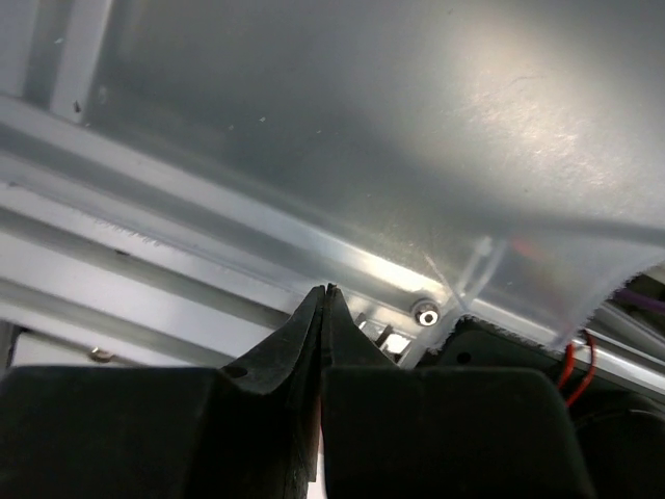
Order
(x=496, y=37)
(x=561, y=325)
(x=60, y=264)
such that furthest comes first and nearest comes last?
(x=561, y=325)
(x=60, y=264)
(x=496, y=37)

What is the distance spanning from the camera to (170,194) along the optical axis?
146 millimetres

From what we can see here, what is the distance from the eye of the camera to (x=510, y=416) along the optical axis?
0.031 m

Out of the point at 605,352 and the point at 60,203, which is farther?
the point at 605,352

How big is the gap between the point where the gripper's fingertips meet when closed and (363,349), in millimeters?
62

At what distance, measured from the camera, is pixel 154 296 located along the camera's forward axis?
16.2 cm

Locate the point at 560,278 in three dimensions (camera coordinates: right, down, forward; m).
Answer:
(0.091, 0.013, 0.167)

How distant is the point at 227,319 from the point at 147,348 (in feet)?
0.126

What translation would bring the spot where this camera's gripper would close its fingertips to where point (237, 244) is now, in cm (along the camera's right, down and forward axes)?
(-3.4, -1.9, 0.5)

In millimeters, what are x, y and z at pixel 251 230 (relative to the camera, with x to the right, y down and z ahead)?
(-33, -6, 153)

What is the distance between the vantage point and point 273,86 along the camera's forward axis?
13.4 cm

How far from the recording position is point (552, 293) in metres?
0.170

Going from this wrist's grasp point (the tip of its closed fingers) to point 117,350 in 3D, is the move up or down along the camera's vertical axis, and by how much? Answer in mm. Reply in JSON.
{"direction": "down", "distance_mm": 26}

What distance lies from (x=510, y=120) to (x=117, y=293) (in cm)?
16.2

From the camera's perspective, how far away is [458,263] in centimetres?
16.2

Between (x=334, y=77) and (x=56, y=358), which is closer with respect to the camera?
(x=334, y=77)

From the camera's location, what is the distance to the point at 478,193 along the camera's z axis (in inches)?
5.97

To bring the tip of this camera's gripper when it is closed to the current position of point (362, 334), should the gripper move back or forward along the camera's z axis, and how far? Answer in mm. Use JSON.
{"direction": "back", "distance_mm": 51}

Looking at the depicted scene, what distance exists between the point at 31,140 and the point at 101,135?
2.4 centimetres

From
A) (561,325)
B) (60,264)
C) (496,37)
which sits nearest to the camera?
(496,37)

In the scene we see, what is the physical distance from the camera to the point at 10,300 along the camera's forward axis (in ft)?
0.532

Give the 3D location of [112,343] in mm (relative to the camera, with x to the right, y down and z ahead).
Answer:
(-96, 41, 171)

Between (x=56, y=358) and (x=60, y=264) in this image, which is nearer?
(x=60, y=264)

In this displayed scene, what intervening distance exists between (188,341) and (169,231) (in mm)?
50

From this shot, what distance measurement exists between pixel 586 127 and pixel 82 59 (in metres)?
0.171

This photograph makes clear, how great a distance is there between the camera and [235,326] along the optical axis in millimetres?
169

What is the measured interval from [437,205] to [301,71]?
67 mm
